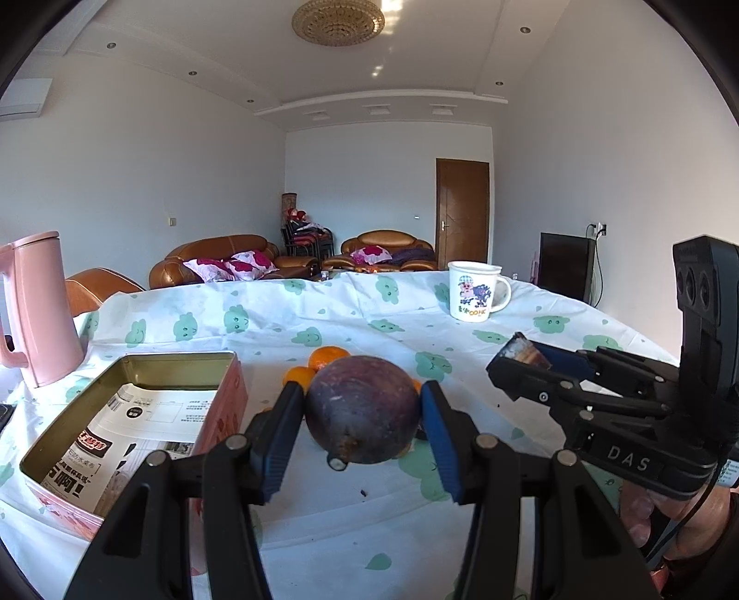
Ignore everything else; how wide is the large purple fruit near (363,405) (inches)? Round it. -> Around 2 inches across.
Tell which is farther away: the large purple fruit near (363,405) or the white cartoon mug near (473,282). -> The white cartoon mug is further away.
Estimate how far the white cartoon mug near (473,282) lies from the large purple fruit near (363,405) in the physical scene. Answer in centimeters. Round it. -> Roughly 41 centimeters in a straight line.
